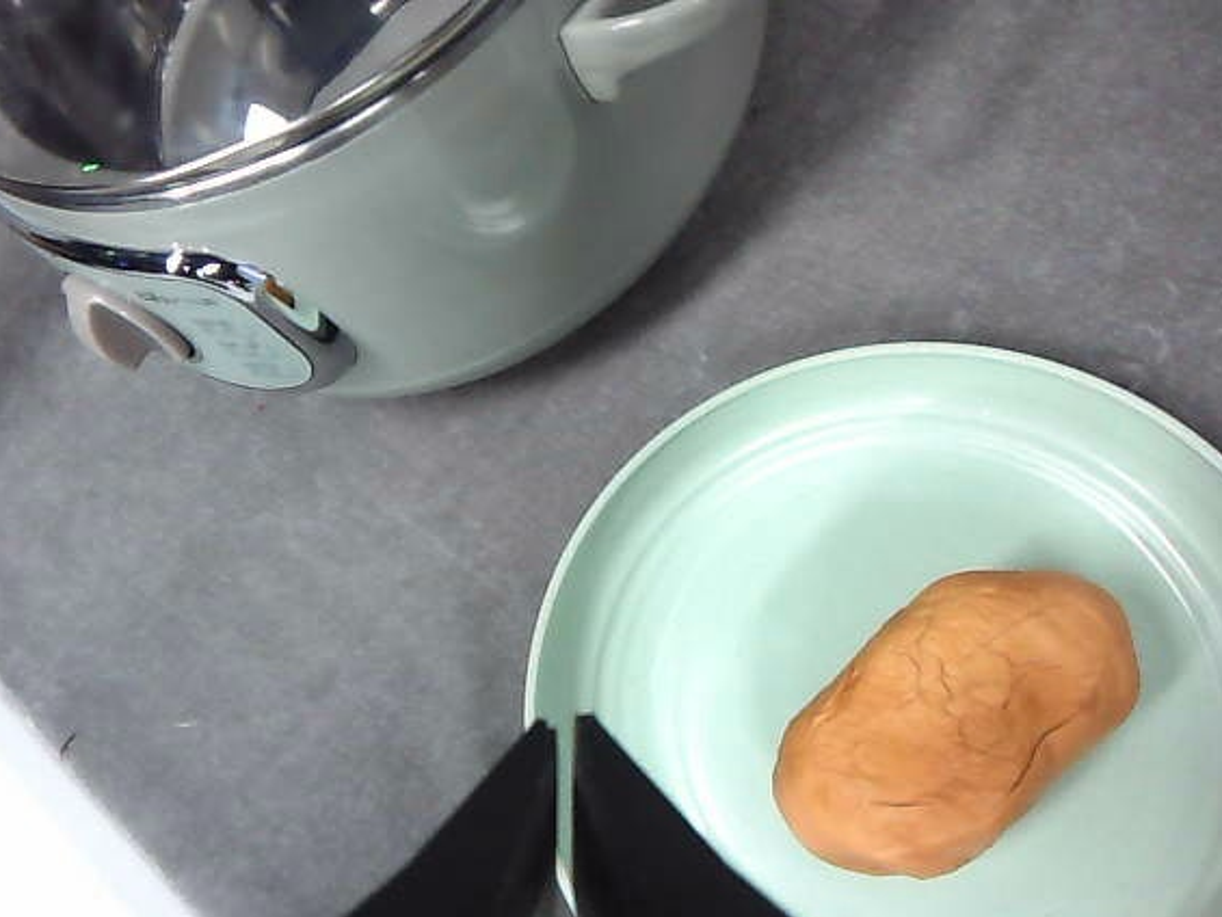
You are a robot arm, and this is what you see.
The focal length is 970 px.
Input: Longest side of the potato — how long?
Output: 88 mm.
Input: What's the distance between the potato at (x=998, y=675) and the green plate at (x=848, y=476)?
Output: 88 mm.
Input: How far does the camera sit from the green plate?
Output: 289 mm.
